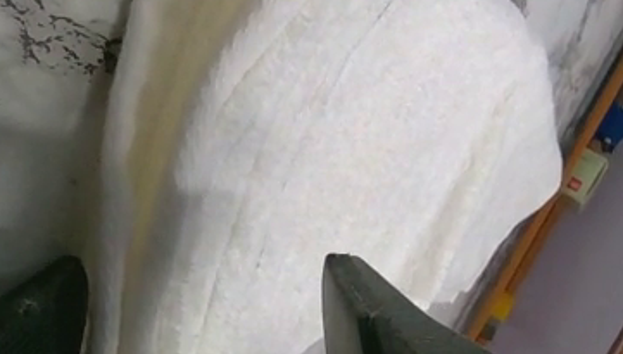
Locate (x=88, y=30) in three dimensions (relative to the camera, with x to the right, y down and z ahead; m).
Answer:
(-0.036, -0.023, 0.117)

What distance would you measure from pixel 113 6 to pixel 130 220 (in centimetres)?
4.0

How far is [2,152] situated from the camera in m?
0.113

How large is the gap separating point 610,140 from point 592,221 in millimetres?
131

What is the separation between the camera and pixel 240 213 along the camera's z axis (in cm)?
16.5

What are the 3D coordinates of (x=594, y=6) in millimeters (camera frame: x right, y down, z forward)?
(203, -124, 565)

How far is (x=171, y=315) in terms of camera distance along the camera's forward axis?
148 mm

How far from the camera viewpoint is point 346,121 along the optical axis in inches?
7.59

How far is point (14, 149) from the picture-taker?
0.376ft

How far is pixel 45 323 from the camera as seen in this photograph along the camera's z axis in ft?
0.381

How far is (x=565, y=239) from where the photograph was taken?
0.981 m

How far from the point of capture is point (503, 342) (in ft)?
3.245

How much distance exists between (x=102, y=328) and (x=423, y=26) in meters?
0.114

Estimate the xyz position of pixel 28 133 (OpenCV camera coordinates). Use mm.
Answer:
(-46, -7, 116)

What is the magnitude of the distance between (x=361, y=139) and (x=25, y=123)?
0.362 feet

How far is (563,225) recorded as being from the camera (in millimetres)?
982

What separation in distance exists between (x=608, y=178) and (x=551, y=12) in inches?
23.00

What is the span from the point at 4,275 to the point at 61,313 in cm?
1.2
